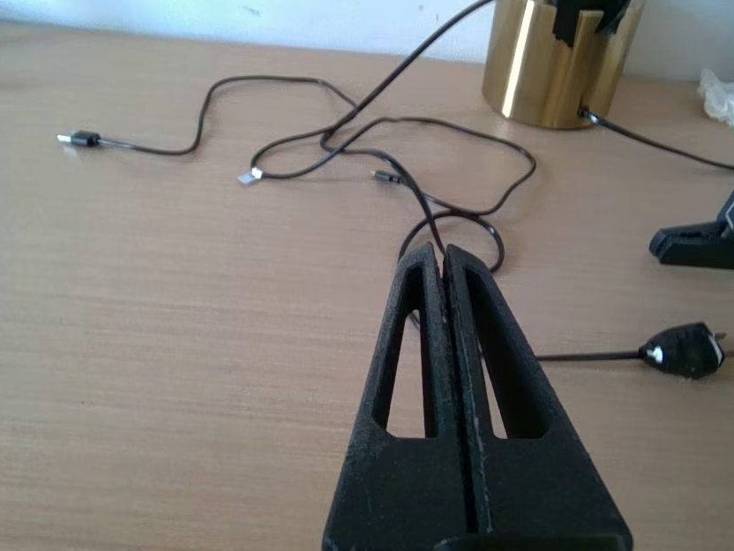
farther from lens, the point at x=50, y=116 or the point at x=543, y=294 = point at x=50, y=116
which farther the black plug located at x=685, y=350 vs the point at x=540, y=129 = point at x=540, y=129
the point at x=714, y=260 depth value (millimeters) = 394
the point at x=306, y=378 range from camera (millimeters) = 323
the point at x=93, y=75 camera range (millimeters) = 536
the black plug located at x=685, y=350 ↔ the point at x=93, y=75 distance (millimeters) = 537
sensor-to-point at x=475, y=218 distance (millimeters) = 411
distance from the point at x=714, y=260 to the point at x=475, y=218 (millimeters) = 171
